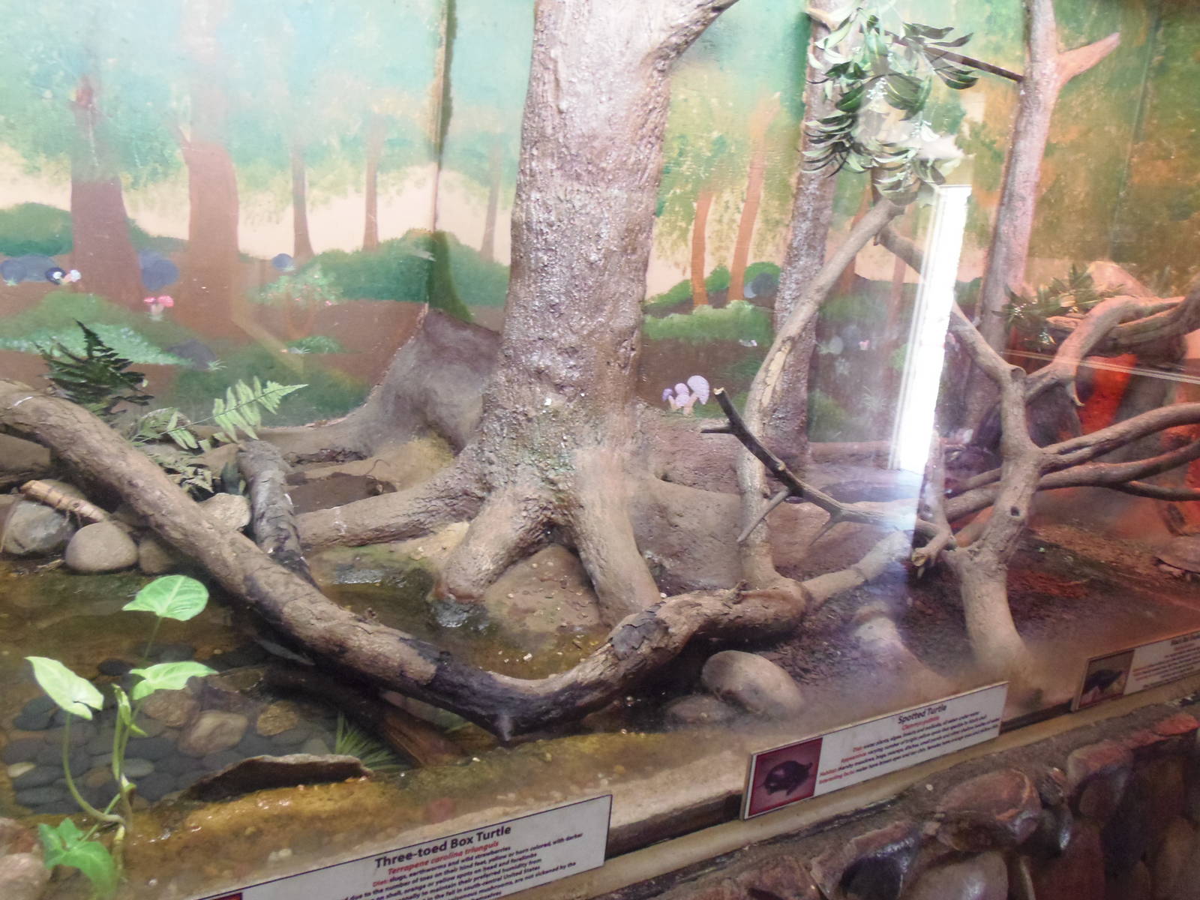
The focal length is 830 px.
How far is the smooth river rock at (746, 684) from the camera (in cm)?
115.0
